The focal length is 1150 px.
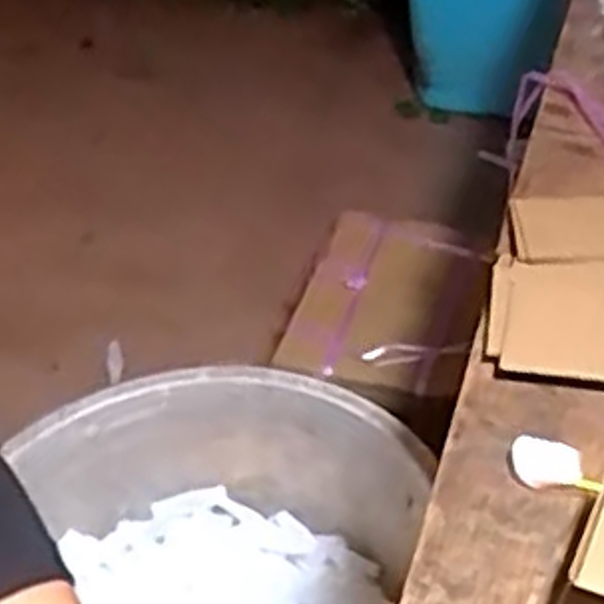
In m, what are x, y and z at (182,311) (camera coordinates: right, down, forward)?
(-0.212, 0.020, 2.143)

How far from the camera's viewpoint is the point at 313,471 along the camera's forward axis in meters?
1.374

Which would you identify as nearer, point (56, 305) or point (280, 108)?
point (56, 305)

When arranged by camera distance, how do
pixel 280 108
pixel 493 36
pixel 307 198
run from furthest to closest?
pixel 280 108 → pixel 307 198 → pixel 493 36

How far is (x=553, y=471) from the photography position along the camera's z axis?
2.196ft

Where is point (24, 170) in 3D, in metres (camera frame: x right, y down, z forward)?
(-0.552, -0.265, 2.456)

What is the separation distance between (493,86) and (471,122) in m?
0.119

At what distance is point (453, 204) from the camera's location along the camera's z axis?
217.2 cm

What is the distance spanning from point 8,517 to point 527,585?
12.04 inches

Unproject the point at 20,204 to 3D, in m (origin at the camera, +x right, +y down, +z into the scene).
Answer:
(-0.541, -0.189, 2.370)

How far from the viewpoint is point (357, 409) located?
1.296 m

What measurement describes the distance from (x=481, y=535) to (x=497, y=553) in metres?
0.017

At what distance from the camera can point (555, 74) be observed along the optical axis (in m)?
1.008

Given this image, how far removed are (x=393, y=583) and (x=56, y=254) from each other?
1161 millimetres

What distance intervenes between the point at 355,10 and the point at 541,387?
6.877ft

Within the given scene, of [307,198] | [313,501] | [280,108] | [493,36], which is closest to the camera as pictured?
[313,501]

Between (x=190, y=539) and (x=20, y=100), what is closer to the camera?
(x=190, y=539)

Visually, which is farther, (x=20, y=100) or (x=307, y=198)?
(x=20, y=100)

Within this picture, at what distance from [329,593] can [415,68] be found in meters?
1.488

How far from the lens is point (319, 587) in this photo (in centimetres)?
137.3

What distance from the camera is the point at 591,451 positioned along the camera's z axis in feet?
2.294

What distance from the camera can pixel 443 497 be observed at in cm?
66.9

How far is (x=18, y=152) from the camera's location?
2.497 m
